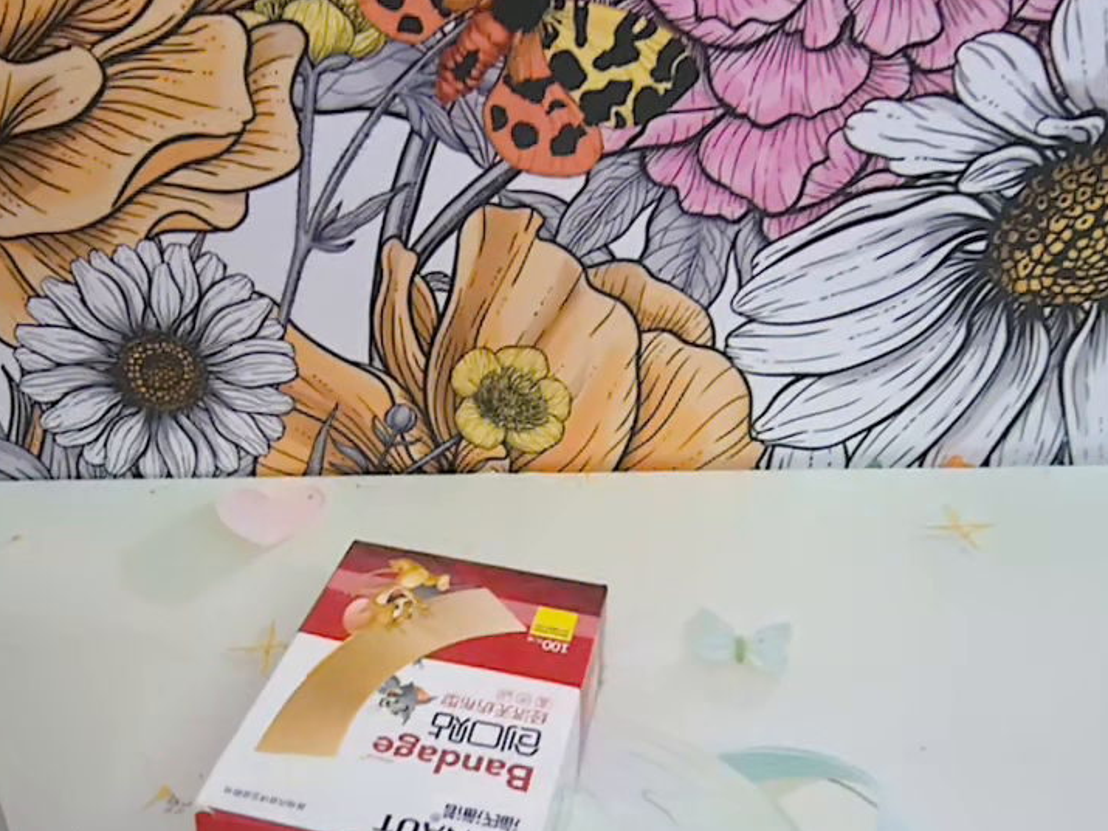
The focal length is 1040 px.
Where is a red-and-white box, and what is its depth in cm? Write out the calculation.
Location: (374, 817)
Opposite edges: (249, 712), (561, 786)
Span in pixels = √((561 − 249)² + (786 − 712)²) = 321 px
Actual span ≈ 10.2 cm
Depth = focal length × actual span / span in pixels = 1040 × 10.2 / 321 = 33.0 cm
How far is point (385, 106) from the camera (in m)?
0.44
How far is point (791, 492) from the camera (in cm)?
53.2
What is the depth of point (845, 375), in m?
0.53
